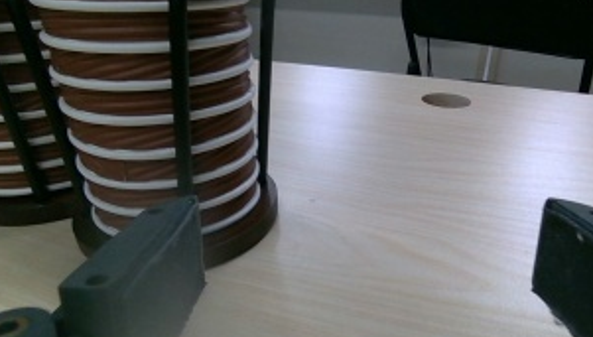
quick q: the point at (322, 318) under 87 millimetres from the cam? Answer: no
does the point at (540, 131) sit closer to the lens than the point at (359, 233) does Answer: no
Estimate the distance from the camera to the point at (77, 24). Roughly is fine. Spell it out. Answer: one hundred sixty-five millimetres
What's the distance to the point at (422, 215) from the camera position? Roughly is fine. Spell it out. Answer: two hundred forty-two millimetres
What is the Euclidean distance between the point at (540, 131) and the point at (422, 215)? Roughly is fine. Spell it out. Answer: one hundred eighty-six millimetres
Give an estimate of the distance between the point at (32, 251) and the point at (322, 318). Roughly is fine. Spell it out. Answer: one hundred fifty-four millimetres
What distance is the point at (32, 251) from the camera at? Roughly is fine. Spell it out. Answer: two hundred twenty-five millimetres
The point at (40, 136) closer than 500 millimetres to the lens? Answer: yes
